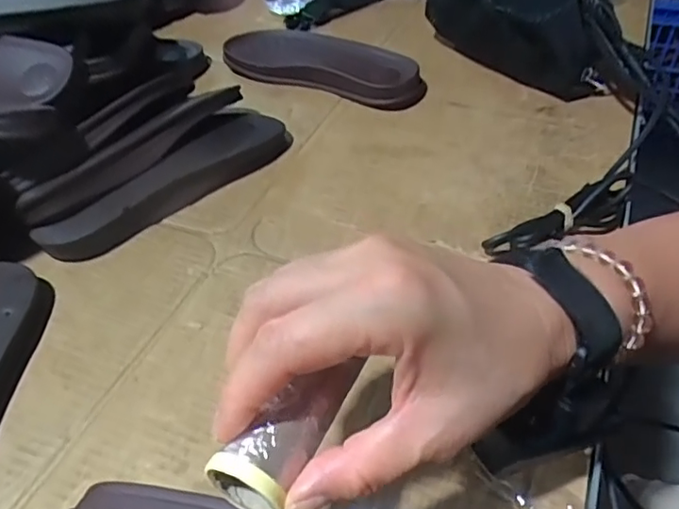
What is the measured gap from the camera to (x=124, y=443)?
0.30m

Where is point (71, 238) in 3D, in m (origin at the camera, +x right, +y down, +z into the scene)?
(-0.183, -0.011, 0.391)

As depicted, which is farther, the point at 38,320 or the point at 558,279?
the point at 38,320

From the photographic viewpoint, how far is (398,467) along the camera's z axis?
0.639 feet

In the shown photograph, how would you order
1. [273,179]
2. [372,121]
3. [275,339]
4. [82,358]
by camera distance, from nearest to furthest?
[275,339] < [82,358] < [273,179] < [372,121]

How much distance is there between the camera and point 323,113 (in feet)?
1.70

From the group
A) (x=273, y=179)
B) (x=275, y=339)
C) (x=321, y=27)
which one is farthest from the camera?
(x=321, y=27)

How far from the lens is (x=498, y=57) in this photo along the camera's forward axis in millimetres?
530

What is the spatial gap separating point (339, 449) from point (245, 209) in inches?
10.56

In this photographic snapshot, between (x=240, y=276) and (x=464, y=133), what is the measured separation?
245 millimetres

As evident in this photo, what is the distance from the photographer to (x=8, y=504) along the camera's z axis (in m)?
0.28

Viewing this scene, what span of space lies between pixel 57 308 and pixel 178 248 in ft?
0.29

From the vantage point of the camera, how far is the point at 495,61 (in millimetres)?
538

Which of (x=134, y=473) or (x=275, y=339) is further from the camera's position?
(x=134, y=473)

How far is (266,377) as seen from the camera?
183 mm

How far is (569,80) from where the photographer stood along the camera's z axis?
0.51 m

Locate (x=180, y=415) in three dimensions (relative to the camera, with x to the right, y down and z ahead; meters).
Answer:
(-0.088, 0.089, 0.316)

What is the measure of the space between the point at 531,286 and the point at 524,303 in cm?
1.3

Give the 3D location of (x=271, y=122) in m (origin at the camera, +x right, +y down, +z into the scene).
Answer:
(-0.058, -0.113, 0.489)

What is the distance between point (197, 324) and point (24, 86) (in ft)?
0.81

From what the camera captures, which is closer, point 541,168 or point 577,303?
point 577,303

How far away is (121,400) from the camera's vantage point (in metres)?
0.32

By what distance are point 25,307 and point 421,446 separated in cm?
27.7
